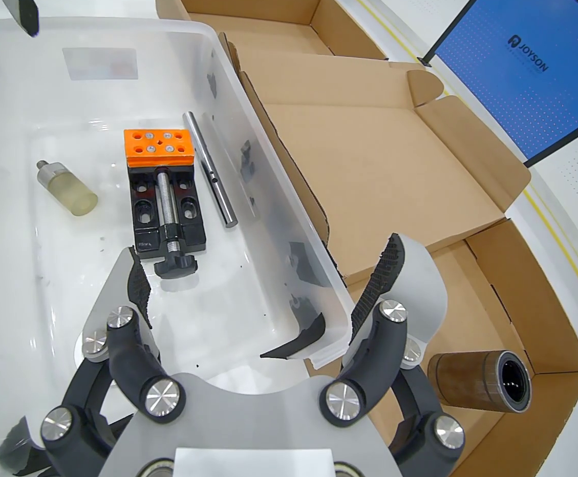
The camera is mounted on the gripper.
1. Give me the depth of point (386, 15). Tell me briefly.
In camera coordinates, point (386, 15) has a depth of 2655 millimeters.
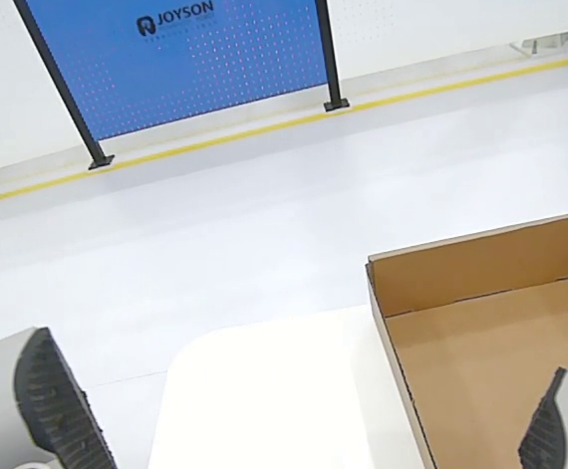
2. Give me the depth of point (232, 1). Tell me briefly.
In camera coordinates, point (232, 1) has a depth of 2538 millimeters.
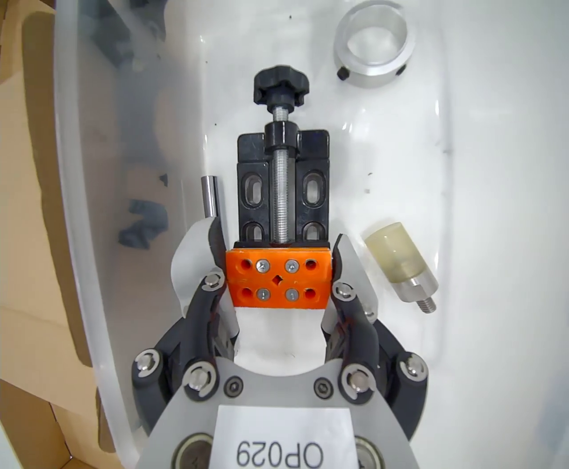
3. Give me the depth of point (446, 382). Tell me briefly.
In camera coordinates, point (446, 382) has a depth of 149 millimeters.
